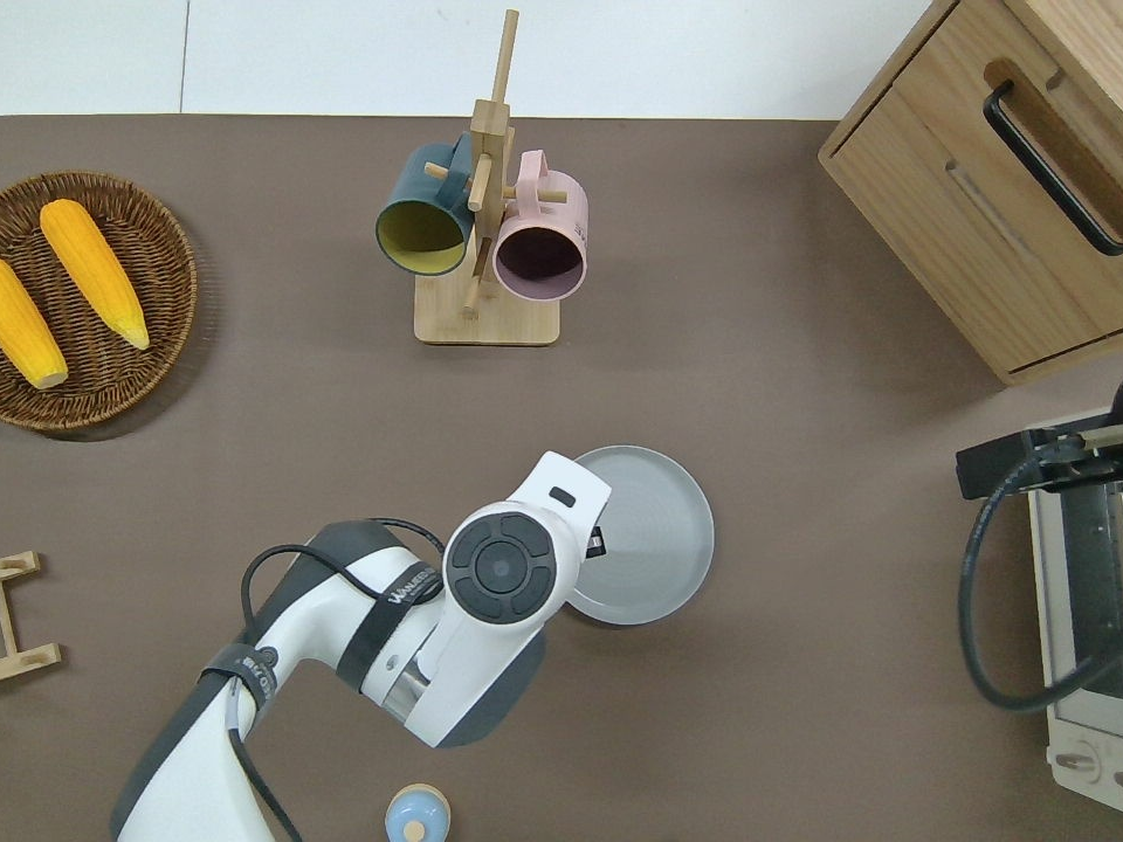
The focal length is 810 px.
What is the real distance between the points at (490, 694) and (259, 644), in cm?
14.9
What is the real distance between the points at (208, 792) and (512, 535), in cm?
21.6
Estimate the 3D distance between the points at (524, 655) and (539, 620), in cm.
4.2
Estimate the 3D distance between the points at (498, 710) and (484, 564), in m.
0.106
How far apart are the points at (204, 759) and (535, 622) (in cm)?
19.8
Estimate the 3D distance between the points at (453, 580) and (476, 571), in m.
0.016
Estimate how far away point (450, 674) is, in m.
0.519
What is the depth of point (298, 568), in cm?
54.5
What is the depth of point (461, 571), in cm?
50.2
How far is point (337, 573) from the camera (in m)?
0.542
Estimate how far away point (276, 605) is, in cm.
52.1
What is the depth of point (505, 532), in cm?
50.7
